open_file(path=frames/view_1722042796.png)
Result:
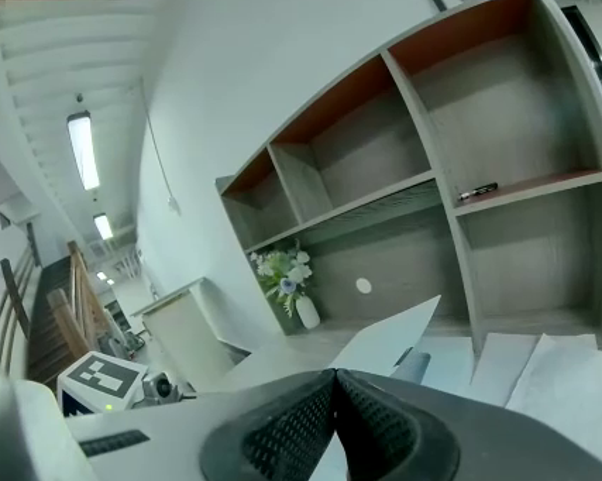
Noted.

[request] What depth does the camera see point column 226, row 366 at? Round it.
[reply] About 122 cm.
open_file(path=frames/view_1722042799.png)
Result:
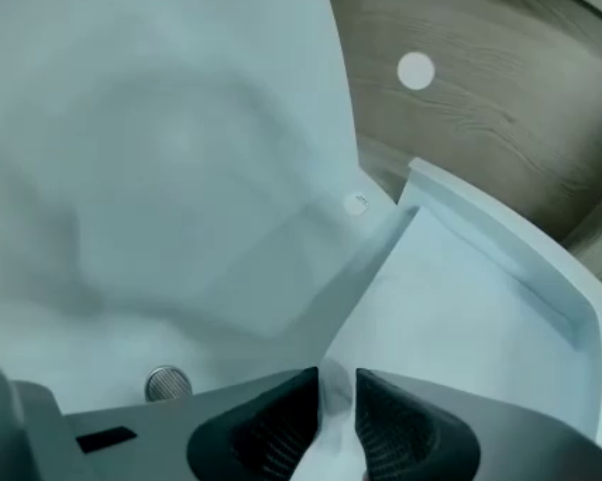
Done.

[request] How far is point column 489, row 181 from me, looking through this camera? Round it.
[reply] About 22 cm.
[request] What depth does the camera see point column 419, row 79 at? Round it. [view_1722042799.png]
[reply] About 22 cm.
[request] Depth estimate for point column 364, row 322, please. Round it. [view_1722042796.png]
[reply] About 60 cm.
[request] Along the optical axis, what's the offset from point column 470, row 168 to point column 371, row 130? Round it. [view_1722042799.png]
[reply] About 7 cm.
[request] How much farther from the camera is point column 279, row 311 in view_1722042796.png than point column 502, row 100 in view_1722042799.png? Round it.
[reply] 58 cm.
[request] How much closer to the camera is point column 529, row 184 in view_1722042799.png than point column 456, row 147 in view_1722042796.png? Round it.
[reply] 15 cm.
